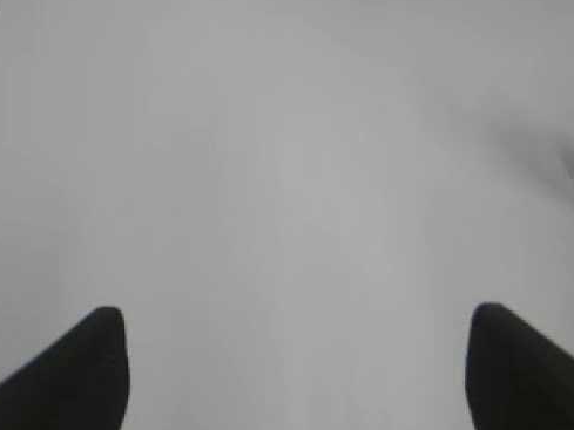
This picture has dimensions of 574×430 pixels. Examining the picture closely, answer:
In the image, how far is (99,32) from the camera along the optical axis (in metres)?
0.580

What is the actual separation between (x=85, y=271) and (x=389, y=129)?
257 mm

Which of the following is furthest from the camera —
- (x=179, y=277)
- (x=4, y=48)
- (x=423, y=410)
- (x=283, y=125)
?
(x=4, y=48)

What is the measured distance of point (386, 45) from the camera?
53.9cm

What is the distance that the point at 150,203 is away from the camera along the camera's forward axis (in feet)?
1.431

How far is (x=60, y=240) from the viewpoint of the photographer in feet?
1.375

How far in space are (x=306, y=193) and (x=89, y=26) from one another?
1.055ft

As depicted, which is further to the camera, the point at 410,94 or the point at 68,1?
the point at 68,1

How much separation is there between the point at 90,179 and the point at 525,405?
41.1 centimetres

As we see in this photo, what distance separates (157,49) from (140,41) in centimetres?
2.5

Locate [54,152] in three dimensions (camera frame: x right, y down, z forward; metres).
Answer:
(-0.191, -0.051, 0.475)

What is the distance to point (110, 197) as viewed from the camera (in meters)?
0.442

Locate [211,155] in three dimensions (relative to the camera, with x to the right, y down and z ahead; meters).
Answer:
(-0.061, -0.048, 0.463)

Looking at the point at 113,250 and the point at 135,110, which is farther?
the point at 135,110

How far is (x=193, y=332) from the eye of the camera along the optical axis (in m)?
0.370

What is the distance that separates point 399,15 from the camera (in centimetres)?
56.7

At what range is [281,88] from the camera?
51.0 centimetres

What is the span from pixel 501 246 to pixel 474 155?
0.085 metres

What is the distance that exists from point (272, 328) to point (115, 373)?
0.849ft

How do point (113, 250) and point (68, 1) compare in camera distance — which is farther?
point (68, 1)

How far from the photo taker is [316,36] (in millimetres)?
555

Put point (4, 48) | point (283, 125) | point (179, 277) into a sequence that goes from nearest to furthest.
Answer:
point (179, 277), point (283, 125), point (4, 48)

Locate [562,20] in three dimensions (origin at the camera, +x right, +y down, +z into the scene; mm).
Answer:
(263, -186, 545)
